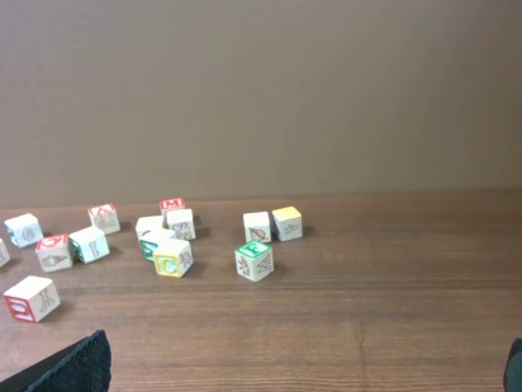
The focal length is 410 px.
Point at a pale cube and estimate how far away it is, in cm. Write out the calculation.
Position in the image: (254, 254)
Opposite edges: (254, 241), (254, 280)
Apparent size = 280 - 241 = 39 px
Real size: about 4.2 cm
Distance from the camera = focal length * real size / apparent size = 410 * 4.2 / 39 = 44.2 cm
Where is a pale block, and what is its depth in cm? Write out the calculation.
Position in the image: (23, 226)
Opposite edges: (19, 215), (29, 244)
Apparent size = sqrt((29 - 19)^2 + (244 - 215)^2) = 31 px
Real size: about 3.8 cm
Distance from the camera = focal length * real size / apparent size = 410 * 3.8 / 31 = 50.3 cm
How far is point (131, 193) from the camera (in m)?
0.63
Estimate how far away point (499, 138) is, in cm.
61.4
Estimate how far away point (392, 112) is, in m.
0.59
